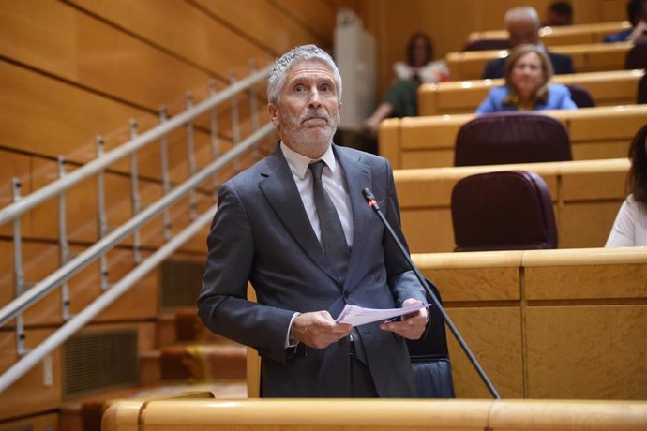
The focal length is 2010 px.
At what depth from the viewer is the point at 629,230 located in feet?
12.7

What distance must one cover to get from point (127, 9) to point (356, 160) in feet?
10.9

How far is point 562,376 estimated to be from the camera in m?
3.29

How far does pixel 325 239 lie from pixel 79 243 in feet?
8.91

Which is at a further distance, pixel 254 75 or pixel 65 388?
pixel 254 75

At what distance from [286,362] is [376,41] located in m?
8.60

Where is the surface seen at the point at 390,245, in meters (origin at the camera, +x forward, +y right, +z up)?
(2.71, 0.09, -0.04)

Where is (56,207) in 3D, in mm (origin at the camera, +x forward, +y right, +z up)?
(5035, -668, 20)

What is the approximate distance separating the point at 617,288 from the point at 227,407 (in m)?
1.30

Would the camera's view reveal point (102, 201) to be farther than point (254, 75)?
No

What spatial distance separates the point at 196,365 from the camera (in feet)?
17.4

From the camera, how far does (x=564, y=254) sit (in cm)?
332

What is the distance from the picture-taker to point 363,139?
399 inches

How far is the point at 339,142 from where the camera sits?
986 cm

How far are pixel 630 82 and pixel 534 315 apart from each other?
3672 mm

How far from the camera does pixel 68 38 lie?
526 centimetres

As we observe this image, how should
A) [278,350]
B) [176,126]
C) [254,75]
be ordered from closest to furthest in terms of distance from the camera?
[278,350]
[176,126]
[254,75]

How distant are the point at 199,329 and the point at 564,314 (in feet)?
8.63

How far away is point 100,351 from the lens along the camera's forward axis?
530 cm

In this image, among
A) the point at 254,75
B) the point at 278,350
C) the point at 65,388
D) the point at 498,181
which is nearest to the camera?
the point at 278,350

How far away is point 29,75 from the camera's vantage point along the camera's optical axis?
4883mm

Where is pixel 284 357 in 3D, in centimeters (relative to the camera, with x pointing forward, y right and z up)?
(248, -5, -18)

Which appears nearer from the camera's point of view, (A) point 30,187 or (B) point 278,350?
(B) point 278,350
